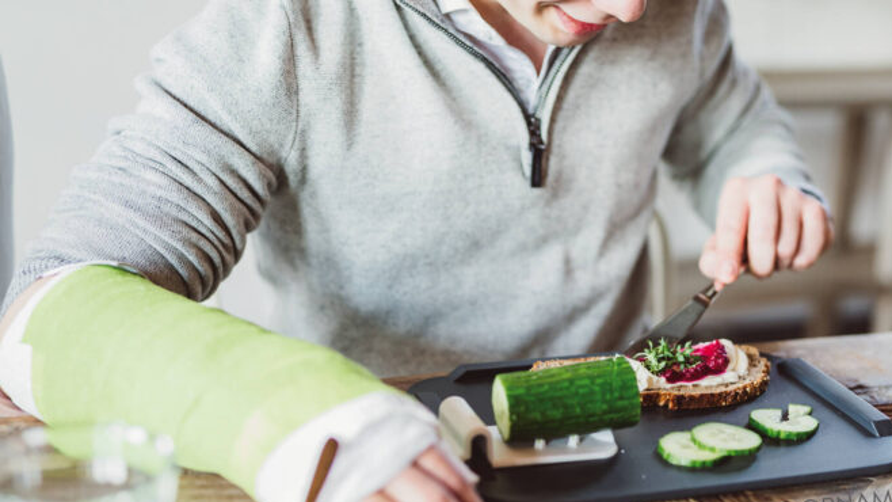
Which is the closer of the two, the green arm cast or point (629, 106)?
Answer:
It's the green arm cast.
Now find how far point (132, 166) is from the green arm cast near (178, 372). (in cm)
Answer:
About 24.3 centimetres.
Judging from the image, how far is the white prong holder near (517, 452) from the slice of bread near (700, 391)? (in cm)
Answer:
That's roughly 16.1 centimetres.
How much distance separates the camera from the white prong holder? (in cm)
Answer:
It's roughly 93.8 centimetres from the lens.
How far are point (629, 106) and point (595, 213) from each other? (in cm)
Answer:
Straight line: 9.5 centimetres.
